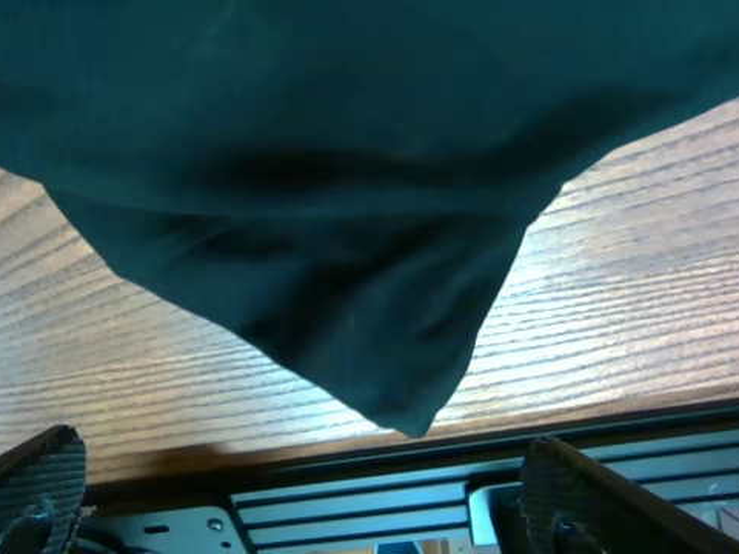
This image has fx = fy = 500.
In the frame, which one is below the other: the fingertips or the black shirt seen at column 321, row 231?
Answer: the fingertips
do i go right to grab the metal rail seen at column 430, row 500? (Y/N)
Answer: Y
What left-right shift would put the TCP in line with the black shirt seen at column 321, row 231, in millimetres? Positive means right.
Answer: 6
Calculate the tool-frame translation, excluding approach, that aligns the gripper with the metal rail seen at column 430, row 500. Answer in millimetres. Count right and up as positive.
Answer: [68, -158]
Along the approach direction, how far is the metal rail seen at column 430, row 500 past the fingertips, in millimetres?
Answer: 121
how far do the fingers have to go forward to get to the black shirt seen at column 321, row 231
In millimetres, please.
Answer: 130
